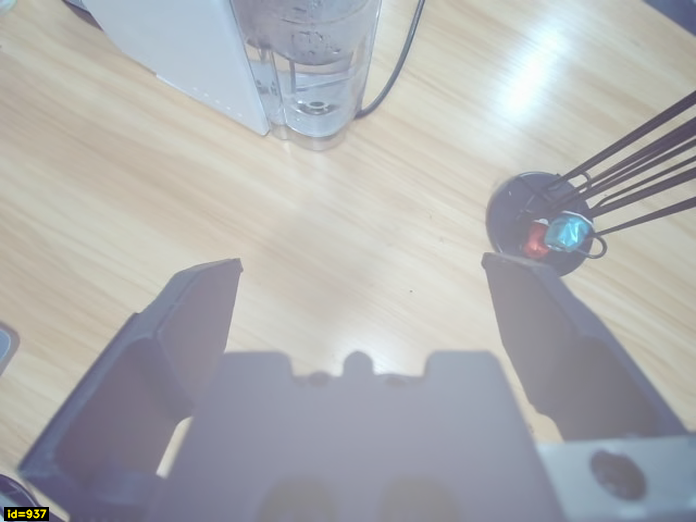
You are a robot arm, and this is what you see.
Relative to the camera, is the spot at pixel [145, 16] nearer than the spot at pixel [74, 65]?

Yes

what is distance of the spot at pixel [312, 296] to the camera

~0.305 m

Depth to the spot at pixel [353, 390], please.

~0.050 m

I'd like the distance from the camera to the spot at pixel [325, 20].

~0.177 m

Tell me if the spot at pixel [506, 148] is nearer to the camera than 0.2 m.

No

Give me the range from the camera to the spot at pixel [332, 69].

~0.218 m

